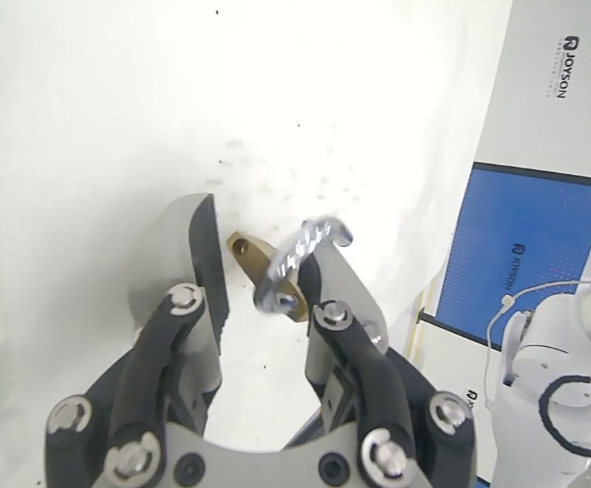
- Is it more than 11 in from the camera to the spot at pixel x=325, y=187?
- no
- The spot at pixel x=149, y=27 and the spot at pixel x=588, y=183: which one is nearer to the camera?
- the spot at pixel x=149, y=27
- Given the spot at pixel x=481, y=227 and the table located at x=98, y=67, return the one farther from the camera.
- the spot at pixel x=481, y=227
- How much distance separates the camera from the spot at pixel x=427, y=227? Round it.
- 18 in
